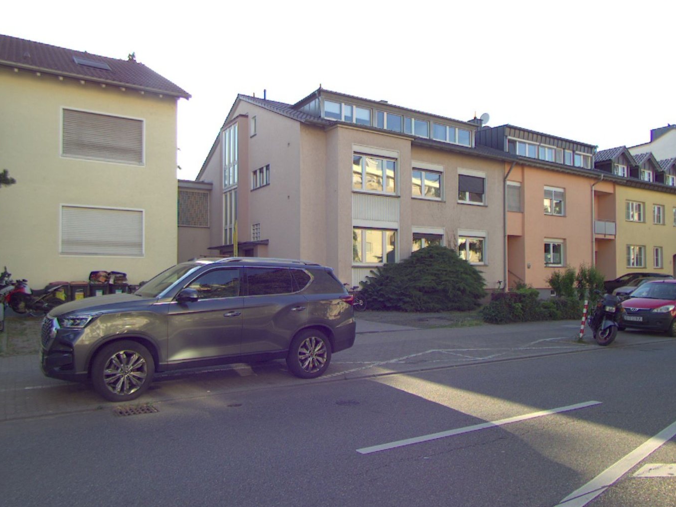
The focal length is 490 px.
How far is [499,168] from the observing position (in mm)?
28663

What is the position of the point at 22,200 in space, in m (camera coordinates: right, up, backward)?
(-10.12, 1.63, -15.12)

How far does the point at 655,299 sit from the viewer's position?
1456cm

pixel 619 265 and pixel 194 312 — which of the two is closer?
pixel 194 312

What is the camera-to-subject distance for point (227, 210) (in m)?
26.6

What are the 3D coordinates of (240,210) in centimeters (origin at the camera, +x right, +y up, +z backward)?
(-506, 210, -2518)

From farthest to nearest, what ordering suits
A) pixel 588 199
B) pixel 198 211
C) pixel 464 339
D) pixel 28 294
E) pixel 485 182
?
pixel 588 199 > pixel 198 211 > pixel 485 182 > pixel 28 294 > pixel 464 339

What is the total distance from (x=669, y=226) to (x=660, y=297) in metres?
29.8

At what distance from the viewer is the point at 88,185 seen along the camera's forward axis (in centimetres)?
1623

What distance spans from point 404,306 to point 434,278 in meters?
1.85

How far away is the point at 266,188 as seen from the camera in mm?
23429

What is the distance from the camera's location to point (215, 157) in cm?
2893

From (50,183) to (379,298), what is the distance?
43.1 feet

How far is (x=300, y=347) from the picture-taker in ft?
25.1

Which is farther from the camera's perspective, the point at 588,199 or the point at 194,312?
the point at 588,199

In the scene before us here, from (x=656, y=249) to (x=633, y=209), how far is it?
3.83 m

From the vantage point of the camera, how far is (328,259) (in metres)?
21.2

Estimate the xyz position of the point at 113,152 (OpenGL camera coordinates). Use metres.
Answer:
(-7.91, 3.43, -16.88)

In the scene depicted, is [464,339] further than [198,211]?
No

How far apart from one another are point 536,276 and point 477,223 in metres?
5.65

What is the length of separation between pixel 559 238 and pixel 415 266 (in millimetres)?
14648

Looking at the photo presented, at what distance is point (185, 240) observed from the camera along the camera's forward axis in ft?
96.3

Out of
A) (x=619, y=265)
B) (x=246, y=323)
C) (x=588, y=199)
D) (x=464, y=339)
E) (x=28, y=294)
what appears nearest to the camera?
(x=246, y=323)
